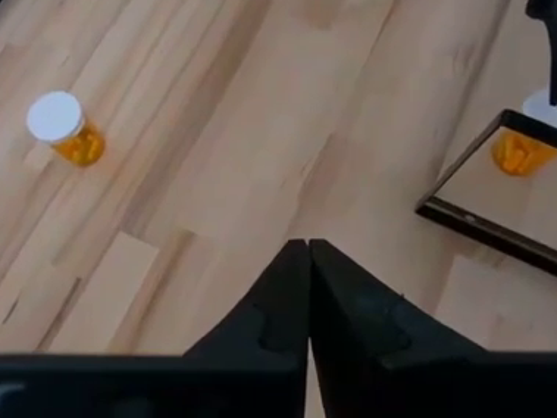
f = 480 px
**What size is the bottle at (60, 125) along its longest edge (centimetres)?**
I'd put the bottle at (60, 125) at 7.5 centimetres.

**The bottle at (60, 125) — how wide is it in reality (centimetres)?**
3.5 centimetres, roughly.

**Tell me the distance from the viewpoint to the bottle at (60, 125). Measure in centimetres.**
That's 38.7 centimetres.

